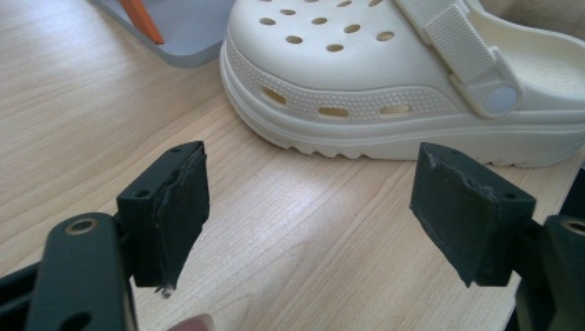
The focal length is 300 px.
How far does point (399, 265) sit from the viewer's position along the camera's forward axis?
0.159 m

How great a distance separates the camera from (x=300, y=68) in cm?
16.6

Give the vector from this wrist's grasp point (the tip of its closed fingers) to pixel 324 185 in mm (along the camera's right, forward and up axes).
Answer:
(10, 75, -6)

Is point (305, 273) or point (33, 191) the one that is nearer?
point (305, 273)

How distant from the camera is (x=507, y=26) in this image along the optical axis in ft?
0.685

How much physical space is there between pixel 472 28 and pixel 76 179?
0.774 feet

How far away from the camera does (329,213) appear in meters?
0.176

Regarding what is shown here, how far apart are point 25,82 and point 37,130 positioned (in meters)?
0.060

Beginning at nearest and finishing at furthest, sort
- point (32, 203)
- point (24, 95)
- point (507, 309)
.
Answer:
point (507, 309) → point (32, 203) → point (24, 95)

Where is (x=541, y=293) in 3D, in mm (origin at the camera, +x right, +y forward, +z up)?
(54, 64, -27)

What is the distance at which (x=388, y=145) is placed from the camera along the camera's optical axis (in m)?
0.189

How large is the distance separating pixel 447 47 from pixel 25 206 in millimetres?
247

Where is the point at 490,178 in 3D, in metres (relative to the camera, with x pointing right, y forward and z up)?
(0.053, 0.079, -0.004)

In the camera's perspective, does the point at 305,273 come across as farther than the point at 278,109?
No

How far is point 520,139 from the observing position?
0.180 metres

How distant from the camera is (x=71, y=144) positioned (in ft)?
0.652

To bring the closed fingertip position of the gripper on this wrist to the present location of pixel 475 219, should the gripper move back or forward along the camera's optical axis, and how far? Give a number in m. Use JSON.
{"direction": "back", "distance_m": 0.037}

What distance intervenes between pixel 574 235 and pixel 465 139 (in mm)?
132

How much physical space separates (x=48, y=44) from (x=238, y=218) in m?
0.246

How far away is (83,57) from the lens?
0.831 feet

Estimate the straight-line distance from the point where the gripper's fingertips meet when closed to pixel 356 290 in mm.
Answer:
72

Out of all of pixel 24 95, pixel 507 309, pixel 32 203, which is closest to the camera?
pixel 507 309

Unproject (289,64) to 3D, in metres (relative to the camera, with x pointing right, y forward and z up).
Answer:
(-0.001, 0.168, 0.057)

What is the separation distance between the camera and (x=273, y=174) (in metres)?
0.190

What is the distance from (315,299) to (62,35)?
31.3 cm

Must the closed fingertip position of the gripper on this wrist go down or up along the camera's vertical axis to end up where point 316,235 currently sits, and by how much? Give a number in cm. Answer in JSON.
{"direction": "down", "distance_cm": 3.3}
